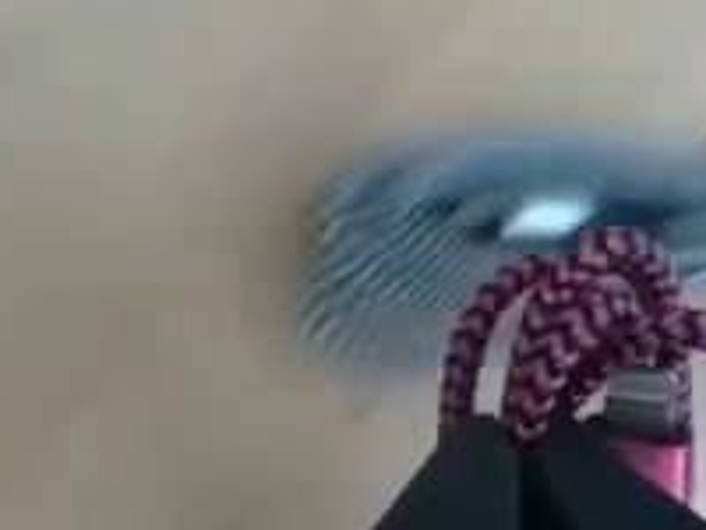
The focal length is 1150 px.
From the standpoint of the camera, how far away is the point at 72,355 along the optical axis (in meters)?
0.13

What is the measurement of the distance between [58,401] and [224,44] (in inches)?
1.73

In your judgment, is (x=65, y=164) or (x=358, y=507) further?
(x=358, y=507)

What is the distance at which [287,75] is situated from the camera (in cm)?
13.7

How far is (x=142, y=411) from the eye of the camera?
5.15 inches

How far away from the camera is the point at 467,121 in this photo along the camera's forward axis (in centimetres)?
15.2

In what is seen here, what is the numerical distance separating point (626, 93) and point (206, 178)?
0.225 feet

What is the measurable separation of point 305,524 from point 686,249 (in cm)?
6.5

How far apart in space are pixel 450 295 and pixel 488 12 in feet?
0.13

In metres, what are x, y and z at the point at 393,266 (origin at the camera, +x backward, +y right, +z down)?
(-0.141, 0.005, 0.000)

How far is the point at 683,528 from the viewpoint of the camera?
79 millimetres

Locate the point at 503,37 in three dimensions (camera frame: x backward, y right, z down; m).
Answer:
(-0.154, 0.020, -0.031)

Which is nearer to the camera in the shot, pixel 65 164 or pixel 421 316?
pixel 65 164

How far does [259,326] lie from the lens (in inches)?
5.41

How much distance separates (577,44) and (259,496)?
0.251ft

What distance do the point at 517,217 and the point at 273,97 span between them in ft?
0.11

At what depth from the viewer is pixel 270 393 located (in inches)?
5.48

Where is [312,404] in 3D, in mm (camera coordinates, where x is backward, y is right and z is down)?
(-142, -5, 17)

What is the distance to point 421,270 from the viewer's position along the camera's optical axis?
0.14m

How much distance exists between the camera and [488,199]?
14.3cm
